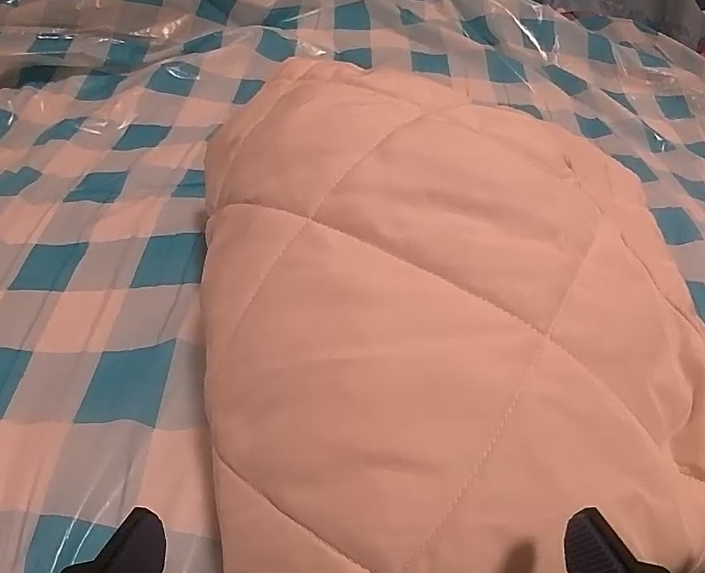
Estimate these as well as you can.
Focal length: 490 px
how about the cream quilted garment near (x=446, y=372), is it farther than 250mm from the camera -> no
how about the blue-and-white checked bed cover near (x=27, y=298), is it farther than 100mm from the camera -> yes
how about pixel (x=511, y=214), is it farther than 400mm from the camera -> no
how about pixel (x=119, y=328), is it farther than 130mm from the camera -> yes
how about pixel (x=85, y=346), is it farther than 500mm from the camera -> no
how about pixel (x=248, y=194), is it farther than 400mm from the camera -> no
